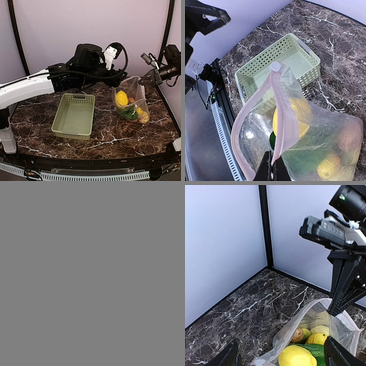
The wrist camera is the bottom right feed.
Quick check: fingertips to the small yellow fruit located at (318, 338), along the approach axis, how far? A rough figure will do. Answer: 17 cm along the approach axis.
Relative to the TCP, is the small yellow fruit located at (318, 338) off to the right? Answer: yes
